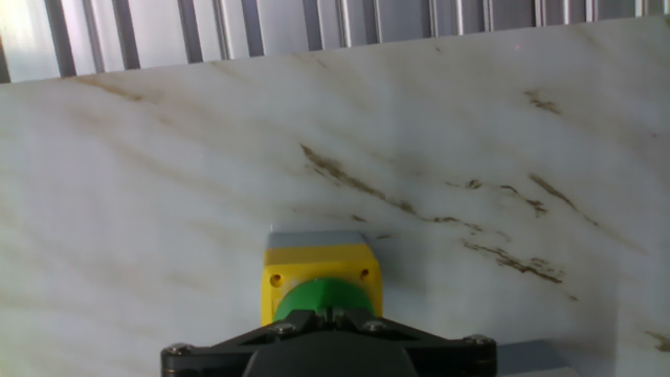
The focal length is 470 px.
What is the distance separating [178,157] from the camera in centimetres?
32.0

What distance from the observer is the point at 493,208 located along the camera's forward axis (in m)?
0.357

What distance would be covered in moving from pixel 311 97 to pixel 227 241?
4.59 inches

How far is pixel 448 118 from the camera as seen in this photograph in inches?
13.40

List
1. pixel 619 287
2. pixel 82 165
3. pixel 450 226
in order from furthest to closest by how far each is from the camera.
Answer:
pixel 619 287
pixel 450 226
pixel 82 165

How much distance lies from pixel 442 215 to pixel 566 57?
0.145 metres

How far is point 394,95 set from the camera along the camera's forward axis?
33.2cm

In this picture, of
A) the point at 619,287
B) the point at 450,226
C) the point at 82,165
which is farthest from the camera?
the point at 619,287

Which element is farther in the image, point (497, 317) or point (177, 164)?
point (497, 317)

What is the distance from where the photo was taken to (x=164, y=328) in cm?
33.9

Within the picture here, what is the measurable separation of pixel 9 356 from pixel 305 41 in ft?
0.979

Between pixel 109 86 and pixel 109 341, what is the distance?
0.177m

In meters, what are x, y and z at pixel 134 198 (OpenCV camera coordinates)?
(-0.137, 0.010, 0.321)

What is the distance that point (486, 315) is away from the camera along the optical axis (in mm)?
371

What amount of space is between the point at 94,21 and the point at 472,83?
255 mm

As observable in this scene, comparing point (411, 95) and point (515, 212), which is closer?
point (411, 95)

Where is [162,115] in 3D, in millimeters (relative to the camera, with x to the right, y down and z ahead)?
(-116, -45, 314)

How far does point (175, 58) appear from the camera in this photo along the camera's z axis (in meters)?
0.311

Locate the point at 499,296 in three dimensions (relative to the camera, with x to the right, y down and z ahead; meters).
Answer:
(0.126, 0.088, 0.370)

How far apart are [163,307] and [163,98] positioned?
145 mm

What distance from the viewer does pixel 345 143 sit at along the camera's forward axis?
33.4 centimetres

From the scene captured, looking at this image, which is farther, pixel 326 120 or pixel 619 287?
pixel 619 287

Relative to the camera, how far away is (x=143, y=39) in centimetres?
30.7
